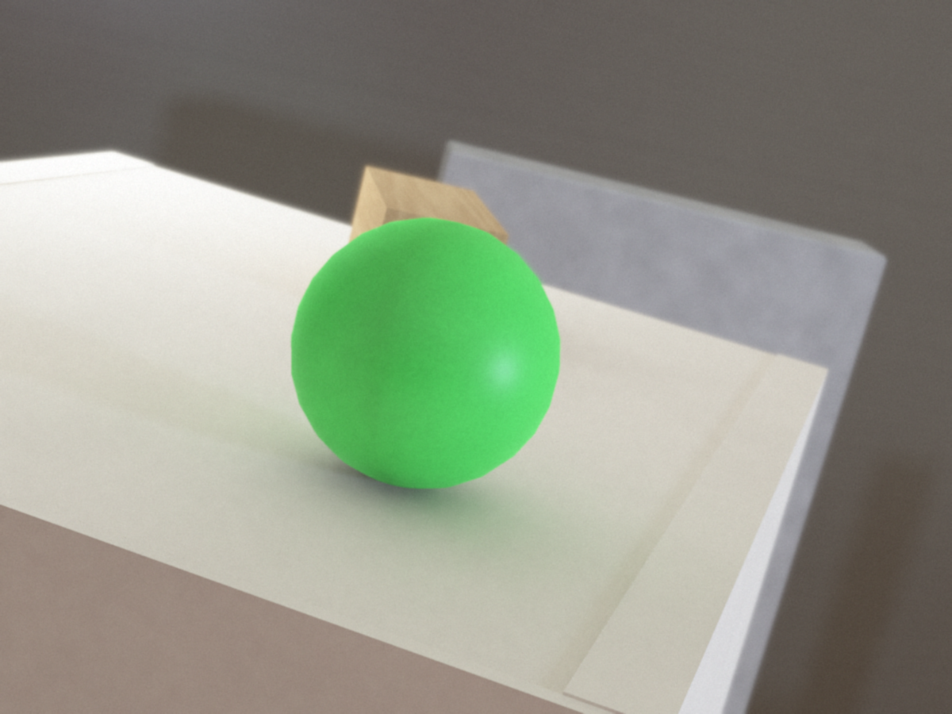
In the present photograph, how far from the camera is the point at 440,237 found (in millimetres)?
292

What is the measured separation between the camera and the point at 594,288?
241.1 cm

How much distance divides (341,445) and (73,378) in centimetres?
6.0

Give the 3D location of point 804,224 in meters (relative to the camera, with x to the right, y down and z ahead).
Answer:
(0.708, -0.286, 3.674)

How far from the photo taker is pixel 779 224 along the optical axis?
2489mm

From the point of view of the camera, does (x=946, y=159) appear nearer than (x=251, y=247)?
No

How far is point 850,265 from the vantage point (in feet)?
7.96

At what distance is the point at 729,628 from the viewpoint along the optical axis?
350 millimetres

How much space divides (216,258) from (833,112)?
3.30 meters

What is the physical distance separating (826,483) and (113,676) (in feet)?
12.40

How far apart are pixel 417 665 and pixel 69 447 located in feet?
0.26

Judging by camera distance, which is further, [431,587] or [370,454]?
[370,454]

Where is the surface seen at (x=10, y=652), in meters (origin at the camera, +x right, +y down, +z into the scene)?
(-0.070, 0.044, 0.257)

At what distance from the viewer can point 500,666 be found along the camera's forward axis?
9.51 inches

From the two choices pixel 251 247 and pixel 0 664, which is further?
pixel 251 247

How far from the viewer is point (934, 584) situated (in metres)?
4.16

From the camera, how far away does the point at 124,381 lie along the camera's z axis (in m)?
0.33

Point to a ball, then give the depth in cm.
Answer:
[425,353], 28.2 cm
